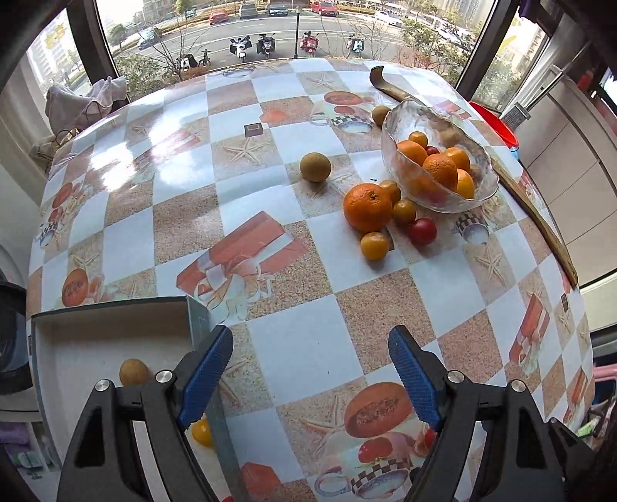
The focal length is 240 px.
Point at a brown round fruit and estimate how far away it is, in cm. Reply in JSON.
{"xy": [316, 167], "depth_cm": 18.9}
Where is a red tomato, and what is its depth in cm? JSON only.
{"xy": [422, 230], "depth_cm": 17.8}
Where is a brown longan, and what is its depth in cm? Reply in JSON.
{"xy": [132, 372], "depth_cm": 11.7}
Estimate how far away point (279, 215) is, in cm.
19.1
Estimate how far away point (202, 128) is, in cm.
22.6
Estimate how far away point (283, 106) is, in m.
0.247
